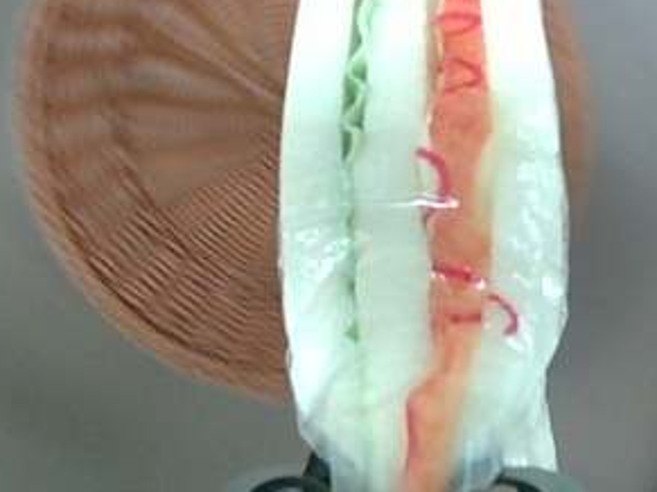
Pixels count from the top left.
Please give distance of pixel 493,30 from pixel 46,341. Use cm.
47.1 centimetres

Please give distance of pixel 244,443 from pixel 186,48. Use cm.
24.3 centimetres

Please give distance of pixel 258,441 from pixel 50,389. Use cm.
13.2 centimetres

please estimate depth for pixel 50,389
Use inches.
23.1 inches

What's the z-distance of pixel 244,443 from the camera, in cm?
57.1 centimetres

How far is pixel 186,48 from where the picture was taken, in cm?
49.7 centimetres

